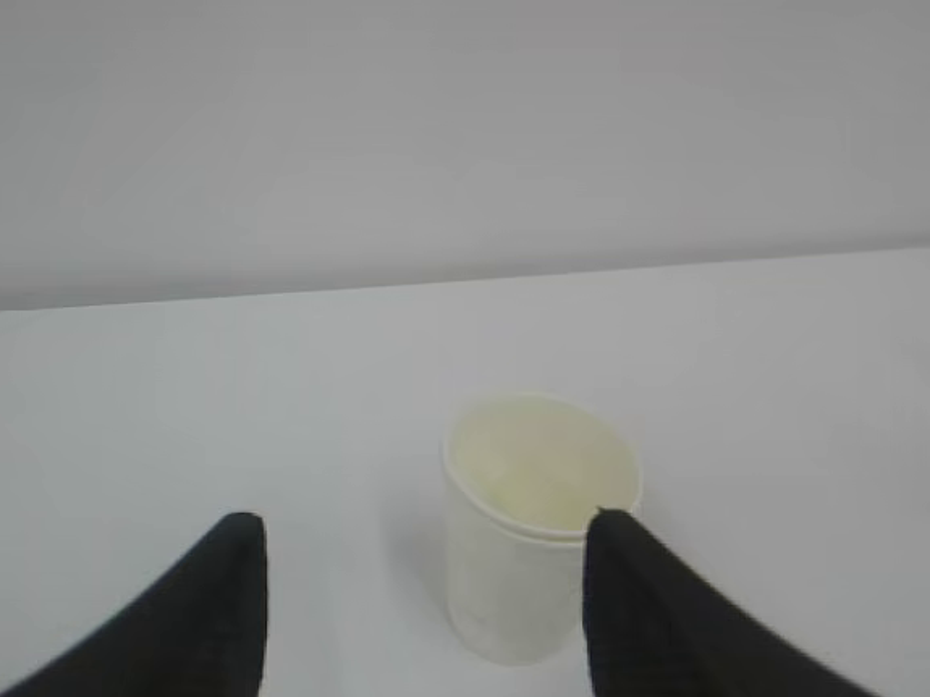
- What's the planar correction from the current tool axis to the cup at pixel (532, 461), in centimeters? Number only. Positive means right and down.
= (4.3, 7.2)
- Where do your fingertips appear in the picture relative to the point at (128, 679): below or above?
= above
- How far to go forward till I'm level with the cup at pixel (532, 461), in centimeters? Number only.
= 17.0
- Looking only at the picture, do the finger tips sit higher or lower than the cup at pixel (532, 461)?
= lower
